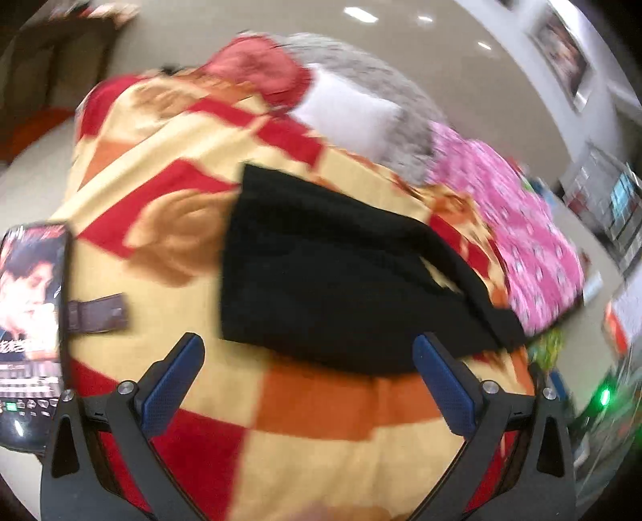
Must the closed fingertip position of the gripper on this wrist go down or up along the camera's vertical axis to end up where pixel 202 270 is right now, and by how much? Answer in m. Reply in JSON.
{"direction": "up", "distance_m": 0.028}

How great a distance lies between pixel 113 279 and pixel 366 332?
0.659ft

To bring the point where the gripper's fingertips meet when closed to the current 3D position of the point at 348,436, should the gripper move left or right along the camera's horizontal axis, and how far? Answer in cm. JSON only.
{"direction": "right", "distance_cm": 2.8}

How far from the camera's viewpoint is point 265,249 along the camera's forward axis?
0.663ft

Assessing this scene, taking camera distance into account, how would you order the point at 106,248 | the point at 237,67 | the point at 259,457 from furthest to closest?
1. the point at 237,67
2. the point at 106,248
3. the point at 259,457

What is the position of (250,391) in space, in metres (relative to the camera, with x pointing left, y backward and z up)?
(0.036, -0.137, -0.081)

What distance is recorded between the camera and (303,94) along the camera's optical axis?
0.732 meters

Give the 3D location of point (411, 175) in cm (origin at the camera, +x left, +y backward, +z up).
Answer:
(-44.7, -96.0, 37.6)

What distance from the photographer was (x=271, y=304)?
164mm

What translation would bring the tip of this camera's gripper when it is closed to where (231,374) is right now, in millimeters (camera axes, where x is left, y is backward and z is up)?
(48, -8, -35)

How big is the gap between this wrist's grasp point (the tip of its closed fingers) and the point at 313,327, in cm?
3.6

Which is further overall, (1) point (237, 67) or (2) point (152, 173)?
(1) point (237, 67)

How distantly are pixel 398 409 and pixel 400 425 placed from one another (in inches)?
0.59

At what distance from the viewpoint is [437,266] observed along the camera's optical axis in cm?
37.2

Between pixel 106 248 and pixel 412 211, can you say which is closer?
pixel 106 248

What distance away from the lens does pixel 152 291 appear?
0.146 metres

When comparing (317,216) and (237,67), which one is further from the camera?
(237,67)

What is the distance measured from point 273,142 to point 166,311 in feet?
0.952

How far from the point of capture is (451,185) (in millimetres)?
1002

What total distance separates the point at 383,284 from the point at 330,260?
68 mm

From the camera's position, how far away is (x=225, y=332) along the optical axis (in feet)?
0.451

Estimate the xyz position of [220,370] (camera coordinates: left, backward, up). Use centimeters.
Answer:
(5.5, -13.6, -6.7)

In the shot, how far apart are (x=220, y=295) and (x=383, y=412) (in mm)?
145

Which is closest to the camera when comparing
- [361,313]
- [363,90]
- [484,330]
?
[361,313]

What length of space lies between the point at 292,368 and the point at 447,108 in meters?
1.598

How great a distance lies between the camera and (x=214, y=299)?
0.551ft

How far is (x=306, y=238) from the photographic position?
25.0 centimetres
